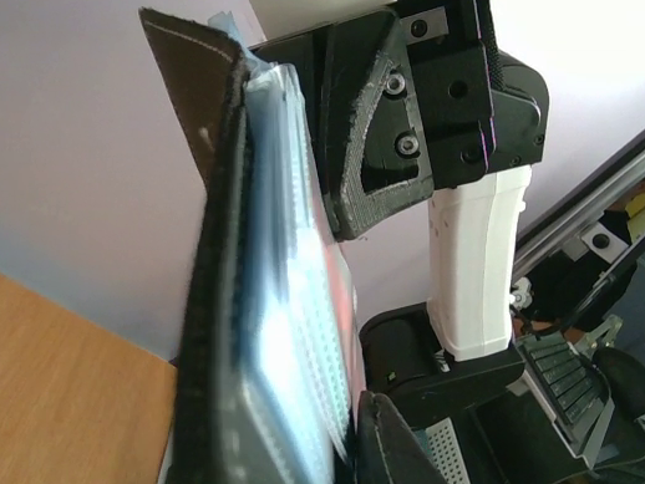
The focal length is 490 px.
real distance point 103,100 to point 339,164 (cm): 57.6
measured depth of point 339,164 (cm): 12.0
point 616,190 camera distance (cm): 69.4
